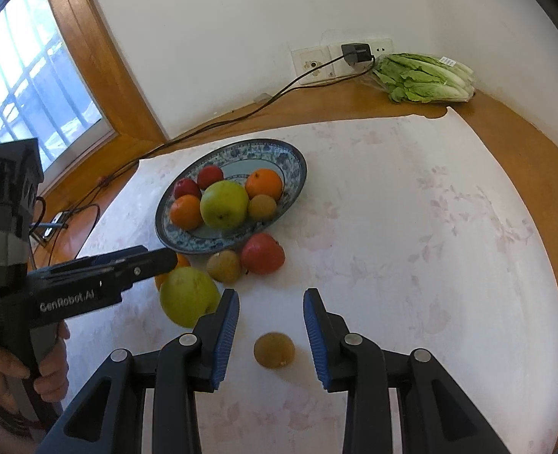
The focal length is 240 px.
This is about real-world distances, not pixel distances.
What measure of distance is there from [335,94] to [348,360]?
0.458m

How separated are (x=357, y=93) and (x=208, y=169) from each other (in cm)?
33.1

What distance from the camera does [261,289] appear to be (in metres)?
0.174

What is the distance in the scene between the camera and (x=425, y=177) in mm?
198

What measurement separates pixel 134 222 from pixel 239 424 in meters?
0.284

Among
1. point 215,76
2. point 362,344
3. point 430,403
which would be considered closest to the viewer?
point 430,403

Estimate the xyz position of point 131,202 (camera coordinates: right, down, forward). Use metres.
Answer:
(-0.238, -0.041, 0.326)

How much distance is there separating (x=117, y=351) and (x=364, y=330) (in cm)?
13.7

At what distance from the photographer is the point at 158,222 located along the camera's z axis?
0.235 metres

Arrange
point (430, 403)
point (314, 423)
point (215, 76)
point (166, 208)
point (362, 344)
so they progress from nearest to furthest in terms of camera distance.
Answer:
point (430, 403) → point (362, 344) → point (314, 423) → point (166, 208) → point (215, 76)

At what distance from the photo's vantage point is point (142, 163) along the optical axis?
43.1 centimetres

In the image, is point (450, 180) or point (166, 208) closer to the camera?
point (450, 180)

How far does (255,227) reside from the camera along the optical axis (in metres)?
0.204

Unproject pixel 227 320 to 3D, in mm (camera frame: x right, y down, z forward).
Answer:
(-22, 39, 92)

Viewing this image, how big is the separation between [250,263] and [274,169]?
131 mm

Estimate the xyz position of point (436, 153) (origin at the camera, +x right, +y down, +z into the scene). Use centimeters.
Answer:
(18.0, -8.5, 21.5)

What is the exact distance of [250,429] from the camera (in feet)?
0.350

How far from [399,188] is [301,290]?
0.435 feet

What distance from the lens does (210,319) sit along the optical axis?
3.50 inches

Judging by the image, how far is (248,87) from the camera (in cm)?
45.3

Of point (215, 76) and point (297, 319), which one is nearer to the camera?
point (297, 319)

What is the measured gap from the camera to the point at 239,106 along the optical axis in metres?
0.480

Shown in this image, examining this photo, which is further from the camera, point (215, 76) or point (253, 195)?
point (215, 76)
